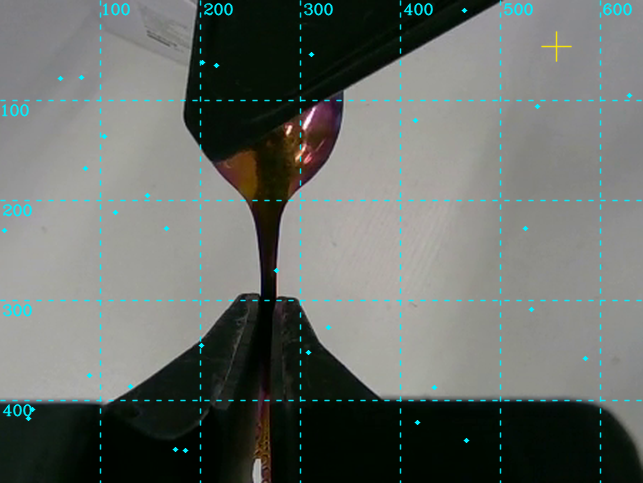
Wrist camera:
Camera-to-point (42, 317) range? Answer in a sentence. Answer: In this image, the depth of point (42, 317) is roughly 0.373 m.
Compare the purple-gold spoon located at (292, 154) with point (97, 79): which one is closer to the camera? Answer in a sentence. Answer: In the comparison between the purple-gold spoon located at (292, 154) and point (97, 79), the closer to the camera is the purple-gold spoon located at (292, 154).
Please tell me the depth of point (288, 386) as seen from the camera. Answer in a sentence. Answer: By my estimate, point (288, 386) is 0.084 m from the camera.
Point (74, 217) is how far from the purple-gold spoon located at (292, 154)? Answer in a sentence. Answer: The real-world distance between the purple-gold spoon located at (292, 154) and point (74, 217) is approximately 0.320 m.
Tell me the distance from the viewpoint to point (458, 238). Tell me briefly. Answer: The scene depth at point (458, 238) is 0.394 m.
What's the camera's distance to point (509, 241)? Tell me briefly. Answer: The image puts point (509, 241) at a depth of 0.394 m.
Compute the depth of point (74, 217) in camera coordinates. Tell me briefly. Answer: Measured from the camera, point (74, 217) is 0.399 m away.
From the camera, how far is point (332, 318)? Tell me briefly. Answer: Point (332, 318) sits 0.374 m from the camera.
